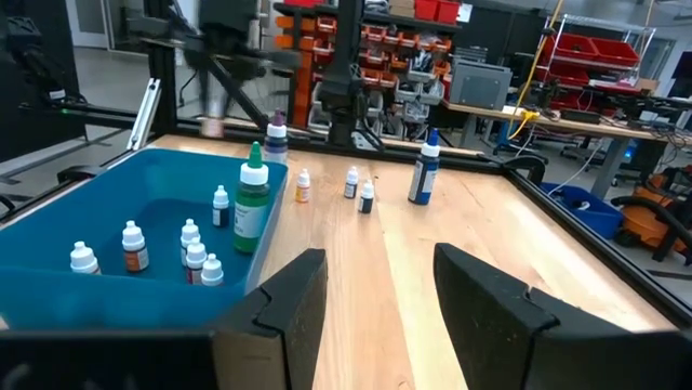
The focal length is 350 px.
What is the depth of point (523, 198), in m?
0.648
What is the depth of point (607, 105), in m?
3.388
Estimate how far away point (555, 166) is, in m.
3.631
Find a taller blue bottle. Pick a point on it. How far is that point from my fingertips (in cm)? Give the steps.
Where the fingertips would meet: pixel (382, 256), depth ≈ 10.9 cm
Taller blue bottle: pixel (425, 172), depth ≈ 53.4 cm
Ahead = object depth − fingertip depth = 53.4 − 10.9 = 42.5 cm
Right of the fingertips ≈ 10.7 cm
Down from the fingertips ≈ -5.5 cm
Total distance = √(ahead² + right² + down²) = √(42.5² + 10.7² + (-5.5)²) = 44.2 cm
